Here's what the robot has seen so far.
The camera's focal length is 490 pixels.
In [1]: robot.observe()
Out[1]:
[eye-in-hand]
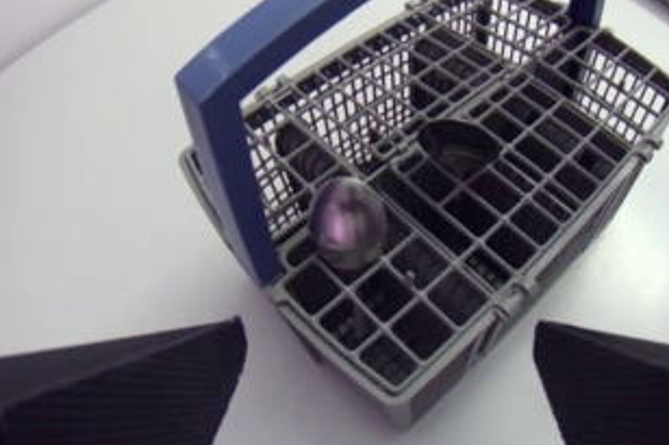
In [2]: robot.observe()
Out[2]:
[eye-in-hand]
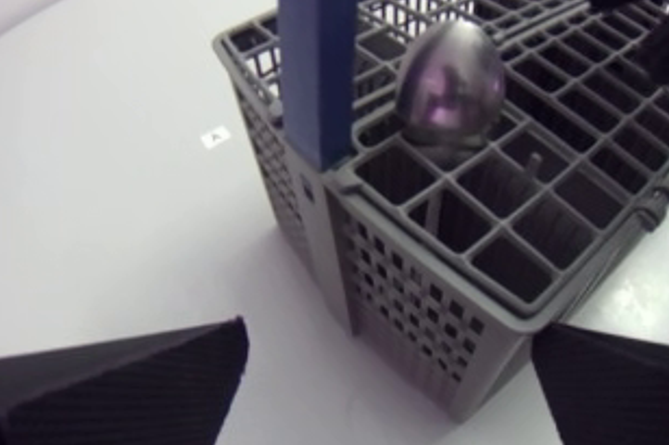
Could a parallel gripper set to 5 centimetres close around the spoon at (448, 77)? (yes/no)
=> Yes.
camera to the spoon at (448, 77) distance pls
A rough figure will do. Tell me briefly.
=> Roughly 12 centimetres.
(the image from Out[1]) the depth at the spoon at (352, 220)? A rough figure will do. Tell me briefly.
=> Roughly 16 centimetres.
